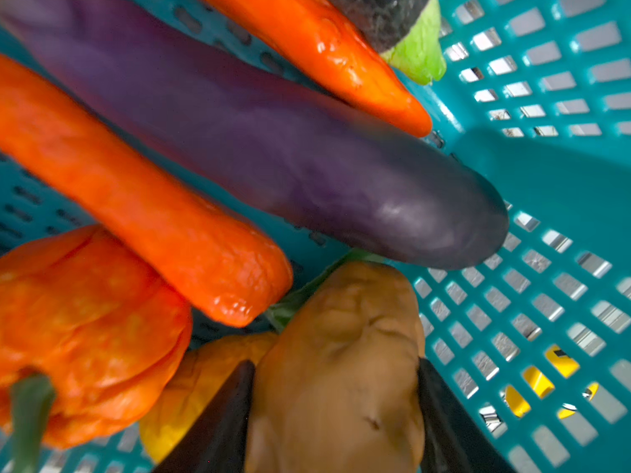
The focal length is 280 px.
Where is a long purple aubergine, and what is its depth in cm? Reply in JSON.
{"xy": [311, 161], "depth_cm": 8.3}
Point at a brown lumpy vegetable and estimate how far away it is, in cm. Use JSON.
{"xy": [337, 414], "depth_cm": 7.0}
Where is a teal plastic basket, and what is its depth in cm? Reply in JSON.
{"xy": [588, 67], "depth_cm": 7.8}
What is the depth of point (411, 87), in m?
0.12
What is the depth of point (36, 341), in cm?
7.7
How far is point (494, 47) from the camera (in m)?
0.09
